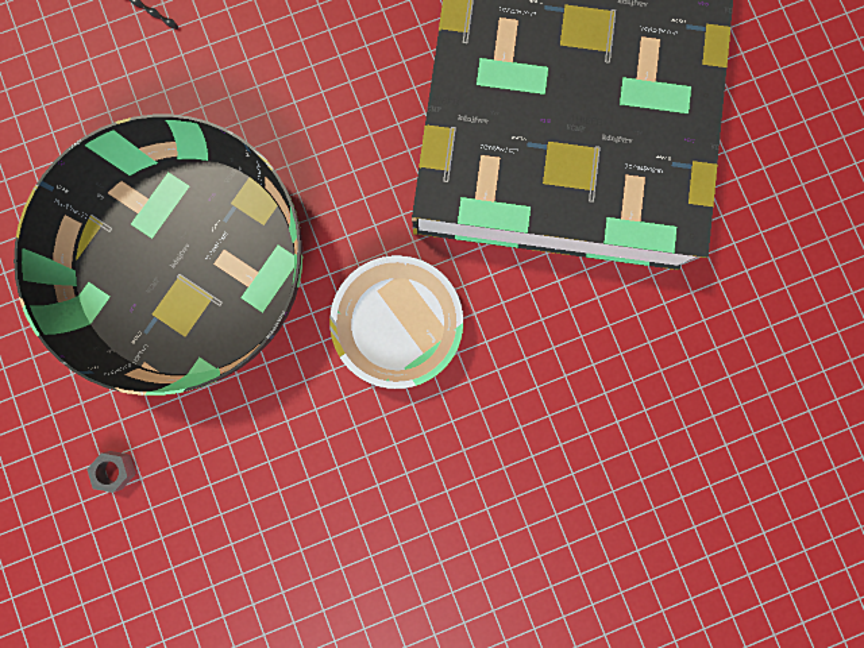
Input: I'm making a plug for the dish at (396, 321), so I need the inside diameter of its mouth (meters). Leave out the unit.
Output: 0.054
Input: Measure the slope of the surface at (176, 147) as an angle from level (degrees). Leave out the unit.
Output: 68
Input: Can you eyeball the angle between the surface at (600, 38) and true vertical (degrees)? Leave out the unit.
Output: 90
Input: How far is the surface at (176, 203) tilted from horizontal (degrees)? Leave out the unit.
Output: 0
